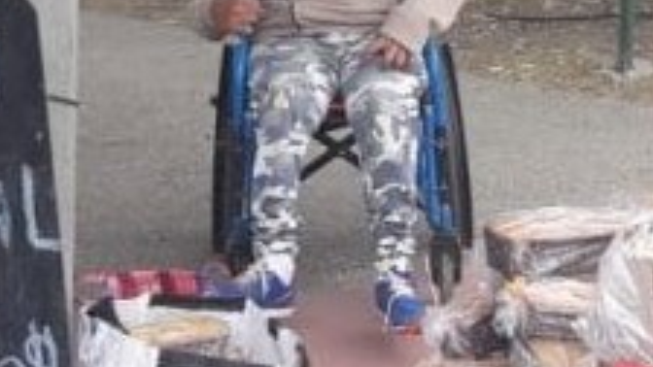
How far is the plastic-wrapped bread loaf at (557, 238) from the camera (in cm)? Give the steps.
Edge pixels: (482, 232), (629, 221)
Actual span ≈ 25.0 cm
Span in pixels = √((629 − 482)² + (232 − 221)²) = 147 px
Focal length ≈ 1900 px
Distance = focal length × actual span ÷ span in pixels = 1900 × 25.0 ÷ 147 = 323.1 cm
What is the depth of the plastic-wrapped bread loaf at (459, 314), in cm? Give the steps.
Edge pixels: (476, 274), (475, 359)
Actual span ≈ 13.7 cm
Span in pixels = √((476 − 475)² + (359 − 274)²) = 85 px
Distance = focal length × actual span ÷ span in pixels = 1900 × 13.7 ÷ 85 = 306.2 cm
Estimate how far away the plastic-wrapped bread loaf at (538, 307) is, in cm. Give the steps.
Edge pixels: (494, 307), (593, 307)
Actual span ≈ 15.6 cm
Span in pixels = 593 − 494 = 99 px
Distance = focal length × actual span ÷ span in pixels = 1900 × 15.6 ÷ 99 = 299.4 cm
